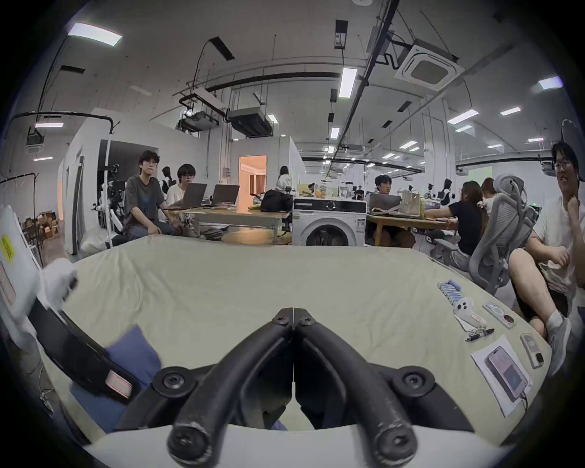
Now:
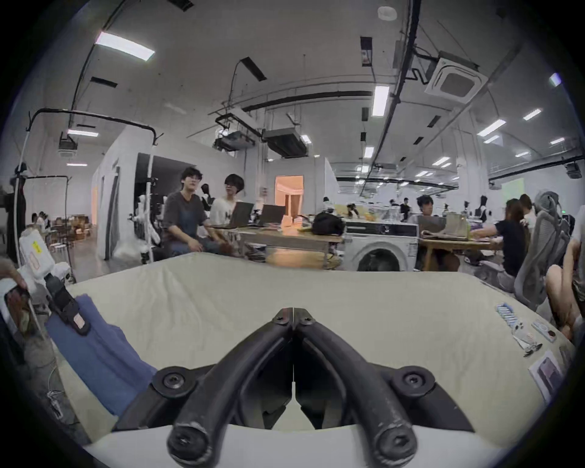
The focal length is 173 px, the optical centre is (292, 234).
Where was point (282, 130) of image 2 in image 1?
[247, 110]
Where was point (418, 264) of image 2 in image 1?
[370, 241]
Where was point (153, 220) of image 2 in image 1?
[115, 208]
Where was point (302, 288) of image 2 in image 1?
[238, 261]
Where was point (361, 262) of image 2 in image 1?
[310, 238]
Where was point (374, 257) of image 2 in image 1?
[325, 233]
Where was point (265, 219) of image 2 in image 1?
[219, 198]
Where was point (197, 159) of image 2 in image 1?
[160, 141]
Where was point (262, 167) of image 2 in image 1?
[226, 147]
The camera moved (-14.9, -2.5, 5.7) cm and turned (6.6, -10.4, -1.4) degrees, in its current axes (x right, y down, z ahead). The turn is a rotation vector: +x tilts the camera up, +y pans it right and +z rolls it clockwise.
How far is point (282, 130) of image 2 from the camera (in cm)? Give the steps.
Match in image 1: (247, 110)
Lens distortion: too large to triangulate
Depth by eye ≈ 481.8 cm
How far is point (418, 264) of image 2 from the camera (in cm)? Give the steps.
Match in image 1: (370, 241)
Lens distortion: too large to triangulate
Depth by eye ≈ 121.0 cm
